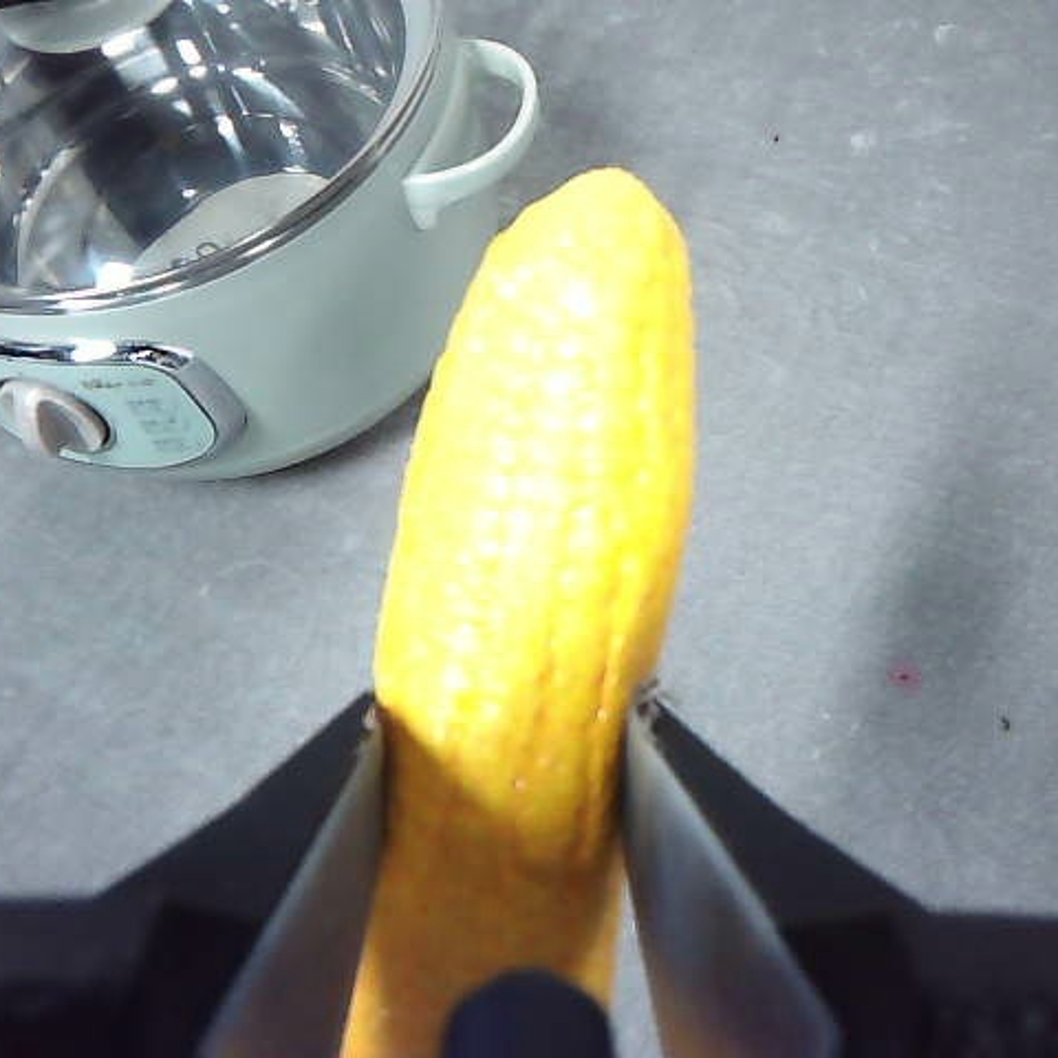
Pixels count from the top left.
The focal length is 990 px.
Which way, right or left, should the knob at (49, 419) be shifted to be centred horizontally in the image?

right

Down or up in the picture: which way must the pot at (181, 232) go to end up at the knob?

down

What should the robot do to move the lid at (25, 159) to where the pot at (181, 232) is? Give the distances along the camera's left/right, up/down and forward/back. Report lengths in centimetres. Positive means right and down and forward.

5.8, 2.2, 3.7

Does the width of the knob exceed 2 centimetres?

yes

